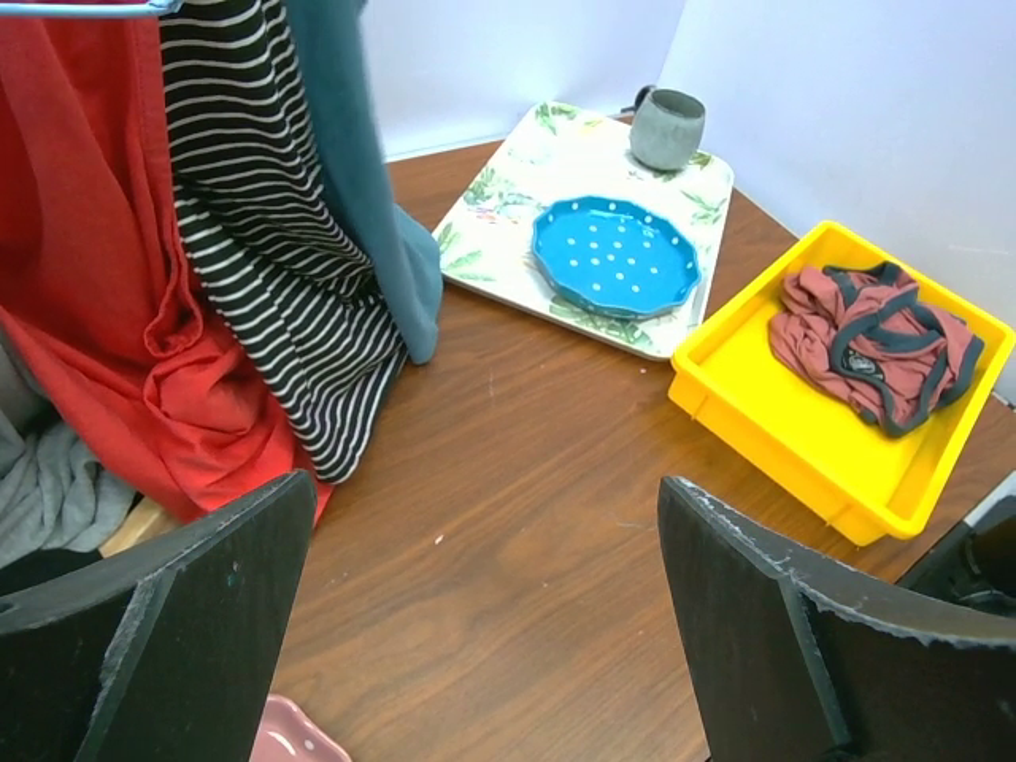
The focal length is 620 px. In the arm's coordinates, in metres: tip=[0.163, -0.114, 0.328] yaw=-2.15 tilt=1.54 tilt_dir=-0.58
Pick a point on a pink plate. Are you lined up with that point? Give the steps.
Pink plate: pixel (288, 734)
Spot straight below the gripper: (420, 742)
Gap right in the picture ≈ -0.080 m
Gap up in the picture ≈ 0.000 m
Picture right, in the arm's axes = (cos(yaw), sin(yaw)) = (cos(-2.15), sin(-2.15)) = (-0.547, -0.837)
Picture up, in the arm's axes = (-sin(yaw), cos(yaw)) = (0.837, -0.547)
Move = gap right * picture right + gap up * picture up = -0.080 * (-0.547, -0.837) + 0.000 * (0.837, -0.547) = (0.044, 0.067) m
Goal = tip + move = (0.163, -0.114) + (0.044, 0.067) = (0.207, -0.047) m
Distance to move = sqrt(0.044^2 + 0.067^2) = 0.080 m
Lined up (within 0.02 m)? 0.080 >= 0.02, so no
